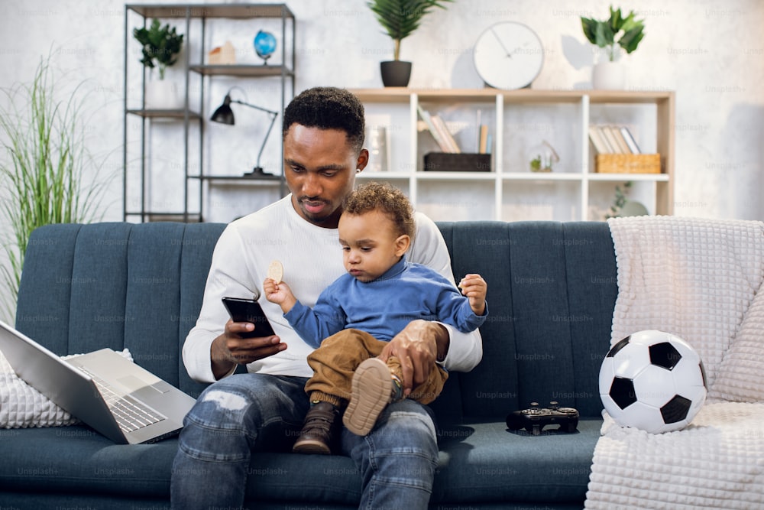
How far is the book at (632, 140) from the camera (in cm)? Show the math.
Opposite edges: (622, 127), (637, 154)
True size ≈ 16.2 cm
Apparent size = √((637 - 622)² + (154 - 127)²) = 31 px
Focal length ≈ 730 px
Depth = focal length × true size / apparent size = 730 × 16.2 / 31 = 381.5 cm
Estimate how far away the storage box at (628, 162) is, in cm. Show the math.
Opposite edges: (595, 163), (661, 163)
True size ≈ 34.2 cm
Apparent size = 661 - 595 = 66 px
Depth = focal length × true size / apparent size = 730 × 34.2 / 66 = 378.3 cm
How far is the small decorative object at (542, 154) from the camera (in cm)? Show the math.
Opposite edges: (544, 140), (544, 172)
True size ≈ 17.6 cm
Apparent size = 172 - 140 = 32 px
Depth = focal length × true size / apparent size = 730 × 17.6 / 32 = 401.5 cm
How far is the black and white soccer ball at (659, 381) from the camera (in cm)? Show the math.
Opposite edges: (598, 383), (707, 383)
True size ≈ 23.3 cm
Apparent size = 707 - 598 = 109 px
Depth = focal length × true size / apparent size = 730 × 23.3 / 109 = 156.0 cm
